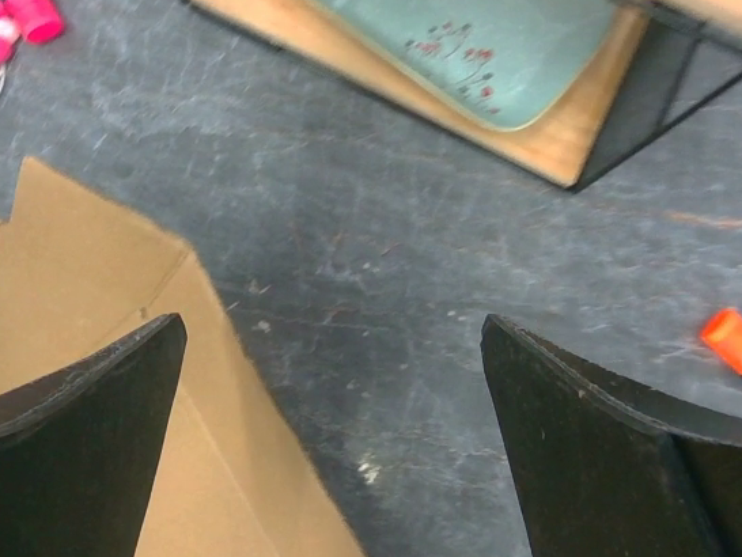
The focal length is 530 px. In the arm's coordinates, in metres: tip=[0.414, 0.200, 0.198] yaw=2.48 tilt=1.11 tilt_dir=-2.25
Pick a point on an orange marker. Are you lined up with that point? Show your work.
Orange marker: at (741, 345)
Going straight down, the gripper lands at: (324, 361)
Gap right in the image ≈ 0.252 m
Gap up in the image ≈ 0.007 m
Image right, in the arm's axes = (cos(yaw), sin(yaw)) = (cos(2.48), sin(2.48)) = (-0.789, 0.614)
Image up, in the arm's axes = (-sin(yaw), cos(yaw)) = (-0.614, -0.789)
Move = gap right * image right + gap up * image up = 0.252 * (-0.789, 0.614) + 0.007 * (-0.614, -0.789) = (-0.203, 0.149) m
Target = tip + move = (0.414, 0.200) + (-0.203, 0.149) = (0.211, 0.349) m
Distance to move = sqrt((-0.203)^2 + 0.149^2) = 0.252 m
Lined up (within 0.02 m)? 0.252 >= 0.02, so no
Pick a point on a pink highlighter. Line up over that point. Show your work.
Pink highlighter: at (29, 2)
Going straight down, the gripper lands at: (324, 361)
Gap right in the image ≈ -0.195 m
Gap up in the image ≈ 0.233 m
Image right, in the arm's axes = (cos(yaw), sin(yaw)) = (cos(2.48), sin(2.48)) = (-0.789, 0.614)
Image up, in the arm's axes = (-sin(yaw), cos(yaw)) = (-0.614, -0.789)
Move = gap right * image right + gap up * image up = -0.195 * (-0.789, 0.614) + 0.233 * (-0.614, -0.789) = (0.011, -0.304) m
Target = tip + move = (0.414, 0.200) + (0.011, -0.304) = (0.425, -0.104) m
Distance to move = sqrt(0.011^2 + (-0.304)^2) = 0.304 m
Lined up before the move (within 0.02 m)? 0.304 >= 0.02, so no
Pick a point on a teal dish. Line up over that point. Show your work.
Teal dish: at (493, 30)
Going straight down, the gripper lands at: (324, 361)
Gap right in the image ≈ 0.109 m
Gap up in the image ≈ 0.209 m
Image right, in the arm's axes = (cos(yaw), sin(yaw)) = (cos(2.48), sin(2.48)) = (-0.789, 0.614)
Image up, in the arm's axes = (-sin(yaw), cos(yaw)) = (-0.614, -0.789)
Move = gap right * image right + gap up * image up = 0.109 * (-0.789, 0.614) + 0.209 * (-0.614, -0.789) = (-0.214, -0.098) m
Target = tip + move = (0.414, 0.200) + (-0.214, -0.098) = (0.200, 0.102) m
Distance to move = sqrt((-0.214)^2 + (-0.098)^2) = 0.235 m
Lined up before the move (within 0.02 m)? 0.235 >= 0.02, so no
